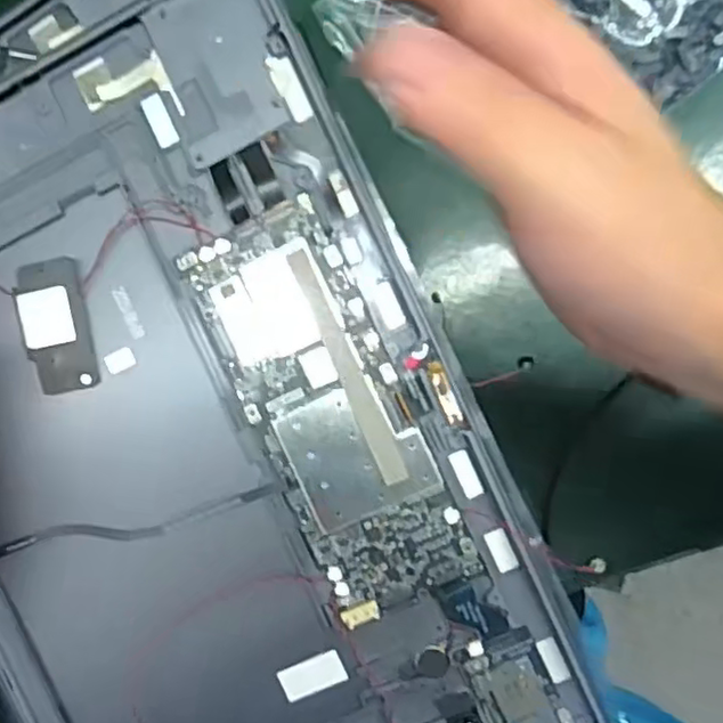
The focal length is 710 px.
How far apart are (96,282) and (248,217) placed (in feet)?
0.164

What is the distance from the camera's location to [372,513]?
0.711 feet

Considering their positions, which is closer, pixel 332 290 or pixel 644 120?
pixel 644 120

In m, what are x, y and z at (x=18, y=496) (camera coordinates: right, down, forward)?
(-0.109, 0.043, 0.208)

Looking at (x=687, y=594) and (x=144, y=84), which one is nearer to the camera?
(x=144, y=84)

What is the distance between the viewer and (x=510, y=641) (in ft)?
0.725

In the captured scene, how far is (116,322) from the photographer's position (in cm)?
21.2

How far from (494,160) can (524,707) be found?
15.5 centimetres

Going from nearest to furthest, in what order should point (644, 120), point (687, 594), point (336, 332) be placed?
point (644, 120) → point (336, 332) → point (687, 594)

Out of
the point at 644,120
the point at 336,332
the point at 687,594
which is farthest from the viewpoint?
the point at 687,594

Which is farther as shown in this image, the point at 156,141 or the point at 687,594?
the point at 687,594

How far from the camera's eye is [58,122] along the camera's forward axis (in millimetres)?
213

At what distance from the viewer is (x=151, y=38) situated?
8.46 inches

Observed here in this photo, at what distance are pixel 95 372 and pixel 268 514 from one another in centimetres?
6.9

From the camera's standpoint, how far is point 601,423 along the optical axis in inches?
15.10

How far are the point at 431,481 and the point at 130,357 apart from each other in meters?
0.098

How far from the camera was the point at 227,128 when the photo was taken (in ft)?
0.705

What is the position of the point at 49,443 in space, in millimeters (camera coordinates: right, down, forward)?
(-98, 25, 210)

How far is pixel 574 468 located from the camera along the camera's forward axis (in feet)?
1.284

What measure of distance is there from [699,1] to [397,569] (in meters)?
0.301

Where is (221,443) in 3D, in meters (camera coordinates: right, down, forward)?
(-0.043, 0.025, 0.215)

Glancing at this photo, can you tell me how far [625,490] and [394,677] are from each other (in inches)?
8.14

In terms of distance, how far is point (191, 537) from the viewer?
21.4 centimetres
